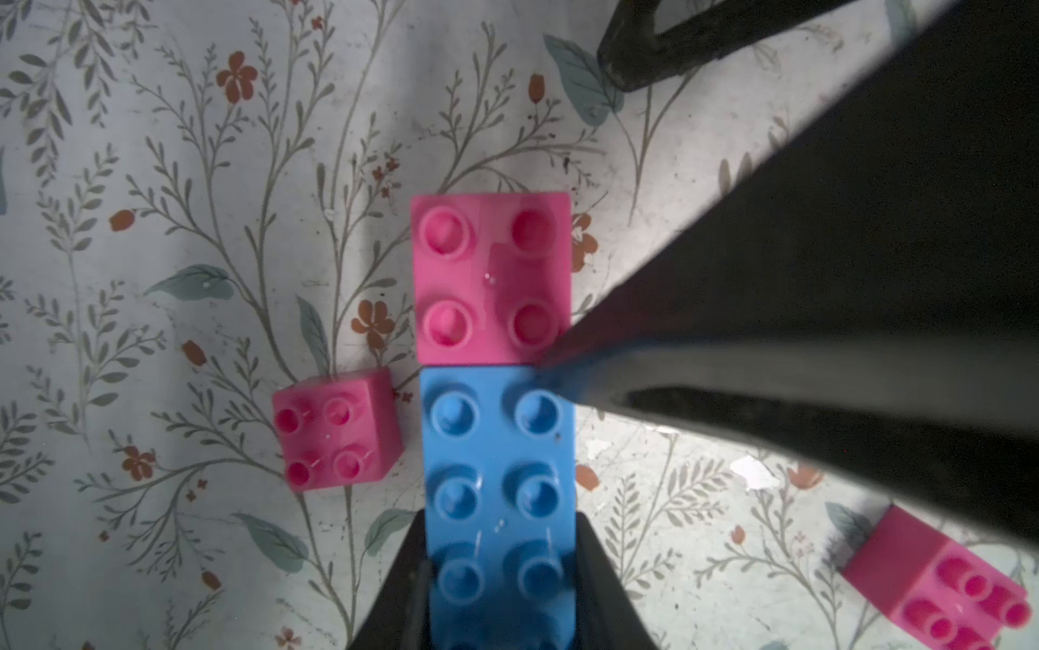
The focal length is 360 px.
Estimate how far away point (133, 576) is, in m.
0.144
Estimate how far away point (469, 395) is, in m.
0.070
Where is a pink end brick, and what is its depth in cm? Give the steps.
Location: (488, 242)
Edges: (414, 281), (570, 277)
Span in the image = √((570 - 414)² + (281 - 277)²) = 156 px
Real span ≈ 3.0 cm
Distance = focal length × real span / span in the image = 360 × 3.0 / 156 = 6.9 cm
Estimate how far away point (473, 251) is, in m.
0.070
